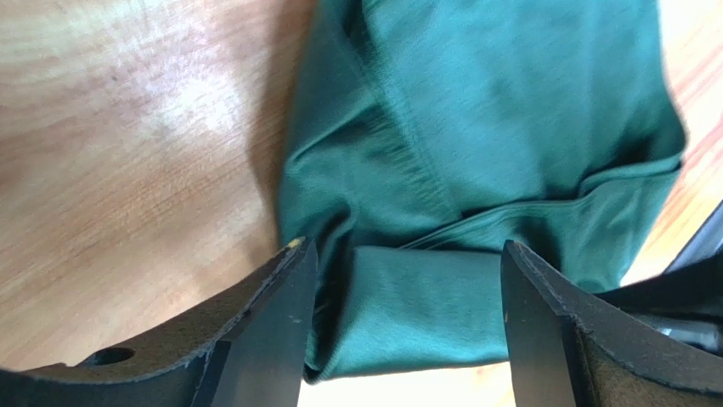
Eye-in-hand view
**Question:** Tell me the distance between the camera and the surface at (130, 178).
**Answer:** Around 6.1 inches.

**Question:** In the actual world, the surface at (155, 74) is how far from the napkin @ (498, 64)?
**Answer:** Around 5.5 inches.

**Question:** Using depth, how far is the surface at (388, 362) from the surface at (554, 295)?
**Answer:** Around 4.9 inches.

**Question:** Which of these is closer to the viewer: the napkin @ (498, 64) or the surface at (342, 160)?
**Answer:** The surface at (342, 160).

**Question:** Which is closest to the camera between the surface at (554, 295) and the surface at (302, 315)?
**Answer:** The surface at (554, 295).

